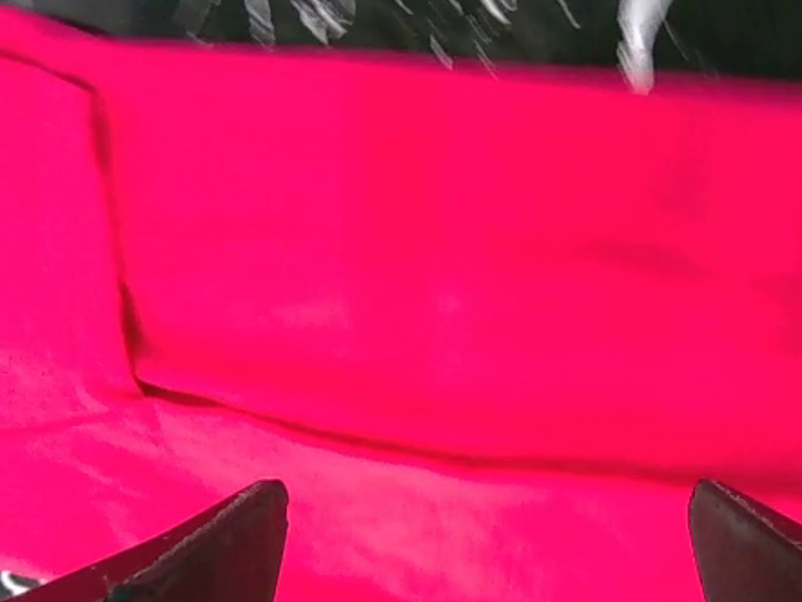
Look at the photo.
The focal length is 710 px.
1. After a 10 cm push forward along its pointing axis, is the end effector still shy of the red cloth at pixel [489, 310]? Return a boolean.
False
